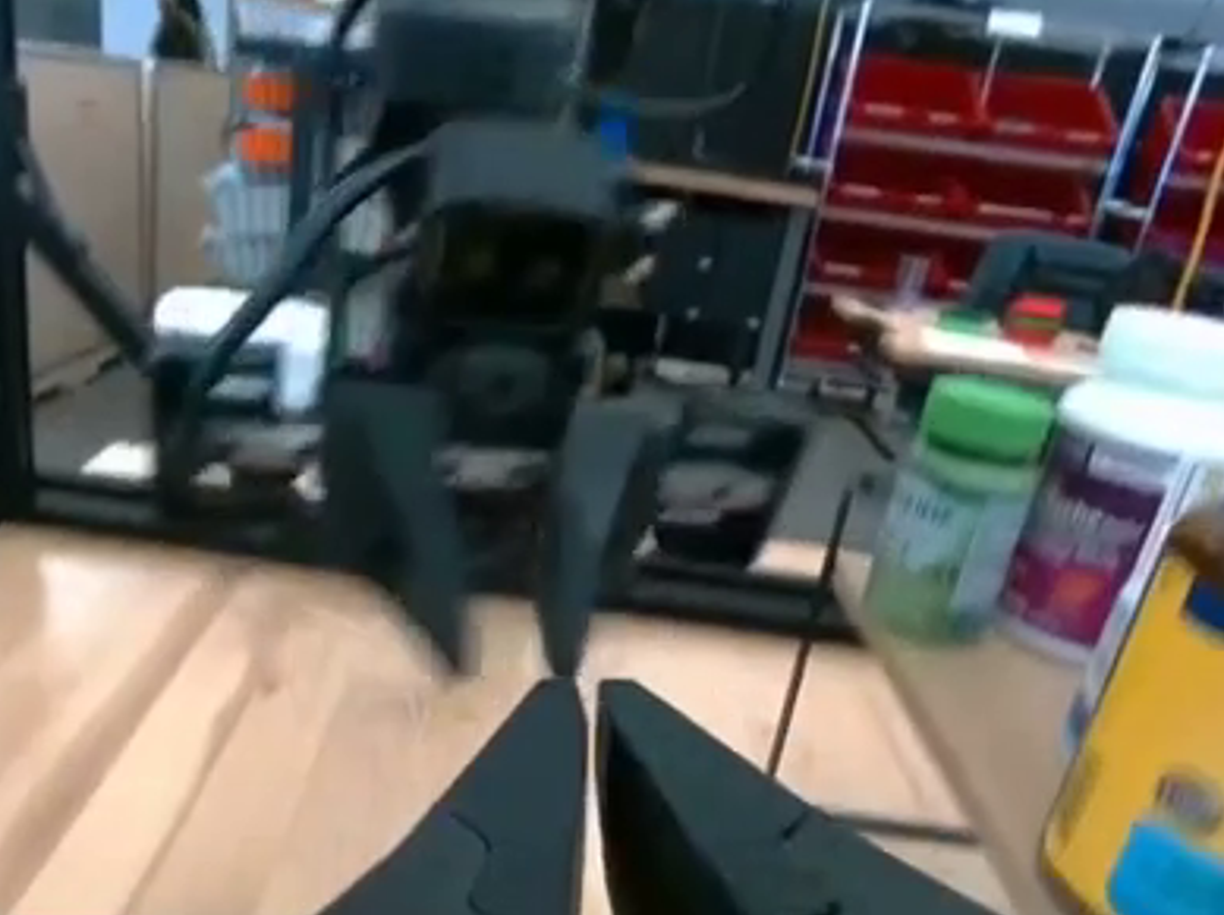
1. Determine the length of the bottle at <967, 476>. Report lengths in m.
0.102 metres
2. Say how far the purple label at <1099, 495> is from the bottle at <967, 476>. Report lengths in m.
0.046 metres
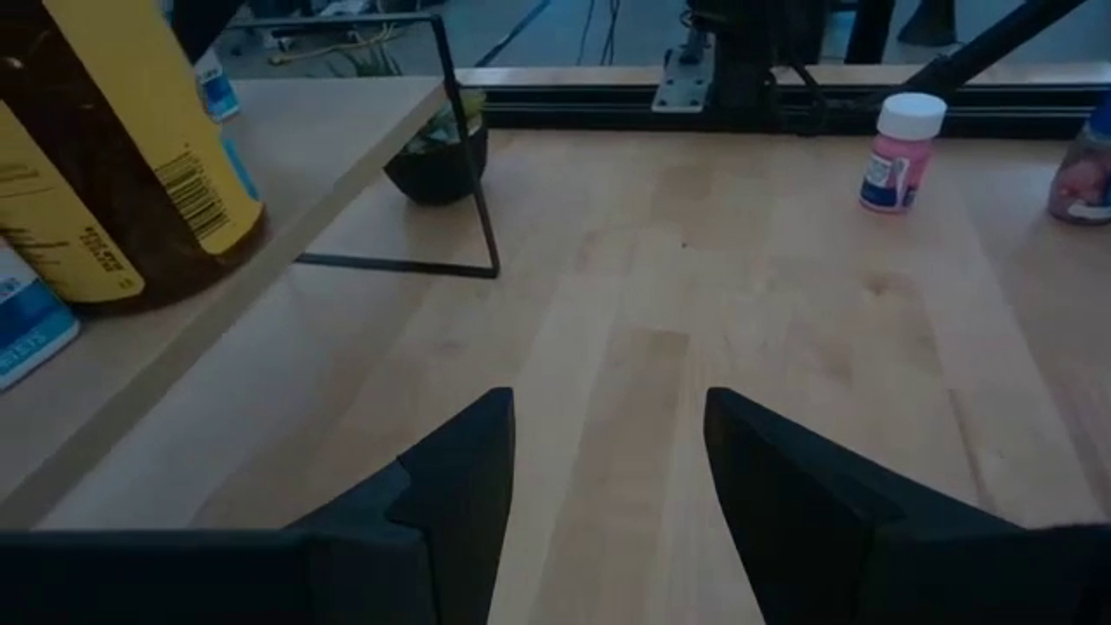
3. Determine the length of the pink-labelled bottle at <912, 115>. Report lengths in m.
0.082 metres
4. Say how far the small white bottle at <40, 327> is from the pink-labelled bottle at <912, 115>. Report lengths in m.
0.463 metres
